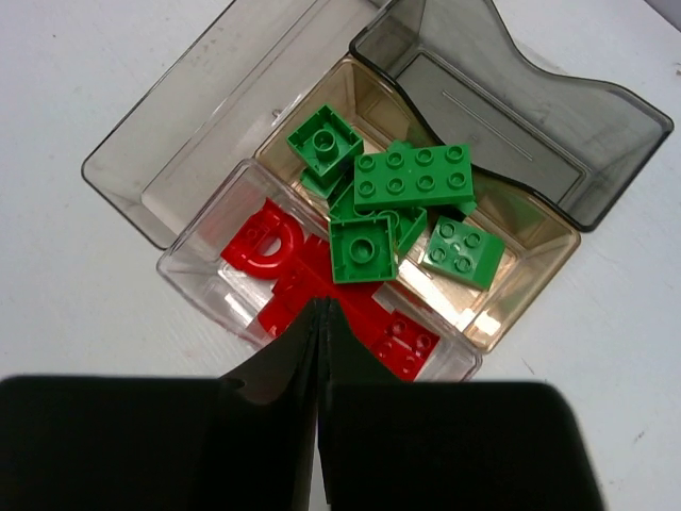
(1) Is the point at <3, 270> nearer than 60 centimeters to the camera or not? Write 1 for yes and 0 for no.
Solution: 1
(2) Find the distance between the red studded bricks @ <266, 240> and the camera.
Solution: 27 centimeters
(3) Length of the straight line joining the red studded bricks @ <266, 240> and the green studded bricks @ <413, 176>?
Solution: 10 centimeters
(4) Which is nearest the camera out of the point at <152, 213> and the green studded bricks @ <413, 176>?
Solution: The green studded bricks @ <413, 176>
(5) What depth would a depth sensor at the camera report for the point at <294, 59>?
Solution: 30 centimeters
